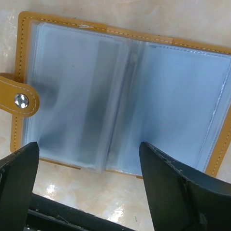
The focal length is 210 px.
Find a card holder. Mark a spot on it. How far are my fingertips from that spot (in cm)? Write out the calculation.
Where the fingertips would meet: pixel (88, 146), depth ≈ 14.9 cm
Card holder: pixel (160, 96), depth ≈ 14.6 cm
Forward = object depth - fingertip depth = 14.6 - 14.9 = -0.3 cm
Right of the fingertips ≈ 5.0 cm
Down from the fingertips ≈ -3.5 cm
Straight-line distance = √(forward² + right² + down²) = √((-0.3)² + 5.0² + (-3.5)²) = 6.1 cm
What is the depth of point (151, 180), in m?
0.119
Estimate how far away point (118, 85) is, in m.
0.146
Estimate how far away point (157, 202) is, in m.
0.108
